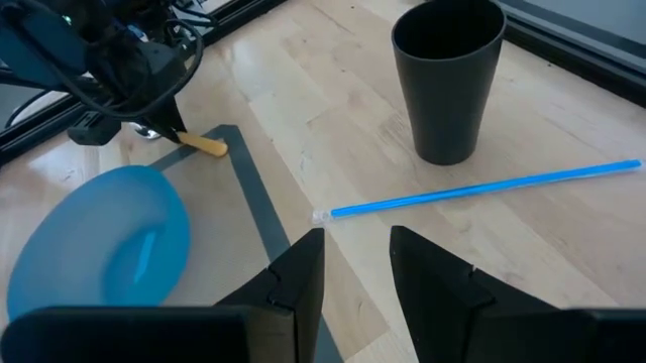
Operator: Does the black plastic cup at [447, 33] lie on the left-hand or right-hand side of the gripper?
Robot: right
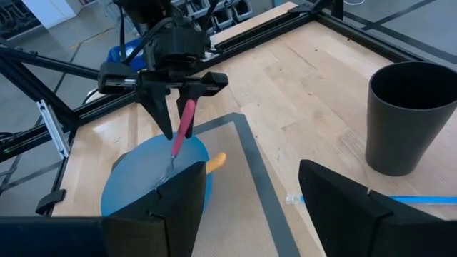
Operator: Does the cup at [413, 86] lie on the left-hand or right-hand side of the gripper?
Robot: right
